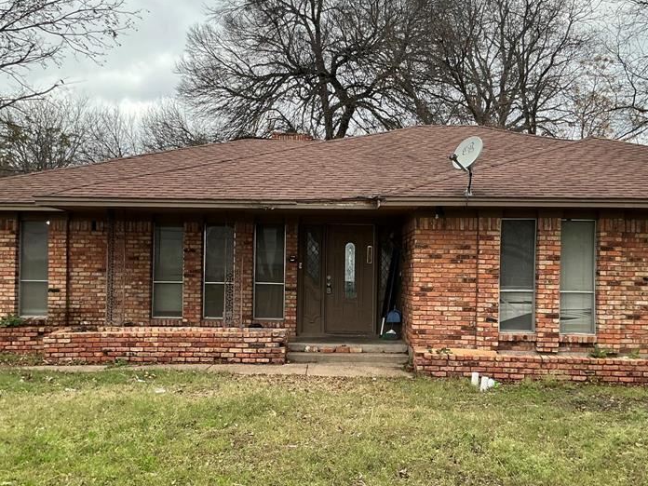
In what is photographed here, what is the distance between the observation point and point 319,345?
9.17m

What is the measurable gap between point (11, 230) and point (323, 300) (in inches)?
219

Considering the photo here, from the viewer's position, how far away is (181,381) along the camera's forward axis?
24.3 ft

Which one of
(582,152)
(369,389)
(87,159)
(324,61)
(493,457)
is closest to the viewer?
(493,457)

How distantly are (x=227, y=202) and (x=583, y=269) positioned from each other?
5.39 m

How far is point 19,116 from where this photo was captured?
20.7 m

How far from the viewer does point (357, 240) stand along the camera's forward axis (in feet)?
33.8

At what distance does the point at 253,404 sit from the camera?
6.10m

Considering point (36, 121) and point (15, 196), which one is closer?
point (15, 196)

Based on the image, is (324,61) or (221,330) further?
(324,61)

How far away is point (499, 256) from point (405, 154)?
3.55 meters

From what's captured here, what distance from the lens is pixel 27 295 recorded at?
33.6 ft

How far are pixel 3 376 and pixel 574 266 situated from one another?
26.9ft

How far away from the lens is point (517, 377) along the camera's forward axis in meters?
7.67

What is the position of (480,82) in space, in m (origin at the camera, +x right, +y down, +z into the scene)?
(6.78, -6.90, 25.46)

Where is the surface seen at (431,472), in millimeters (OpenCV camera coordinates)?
(813, 1734, 4278)

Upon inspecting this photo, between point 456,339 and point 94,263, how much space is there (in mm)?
6244

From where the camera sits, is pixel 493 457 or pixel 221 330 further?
pixel 221 330

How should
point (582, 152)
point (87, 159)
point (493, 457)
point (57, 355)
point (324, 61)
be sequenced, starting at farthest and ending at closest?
point (87, 159) → point (324, 61) → point (582, 152) → point (57, 355) → point (493, 457)

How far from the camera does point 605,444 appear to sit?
496cm

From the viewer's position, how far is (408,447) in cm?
481

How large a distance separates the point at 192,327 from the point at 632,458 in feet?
23.1

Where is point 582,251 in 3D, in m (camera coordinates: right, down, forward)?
(3.83, 0.14, 8.57)
